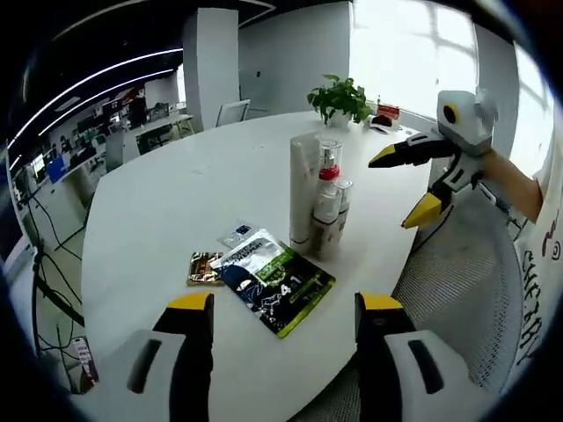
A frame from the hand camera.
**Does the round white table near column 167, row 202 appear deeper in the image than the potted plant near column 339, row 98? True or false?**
false

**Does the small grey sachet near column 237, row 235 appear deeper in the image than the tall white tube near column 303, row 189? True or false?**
true

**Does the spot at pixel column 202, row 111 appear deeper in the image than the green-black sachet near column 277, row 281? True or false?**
true

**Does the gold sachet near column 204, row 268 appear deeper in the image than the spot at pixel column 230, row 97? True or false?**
false

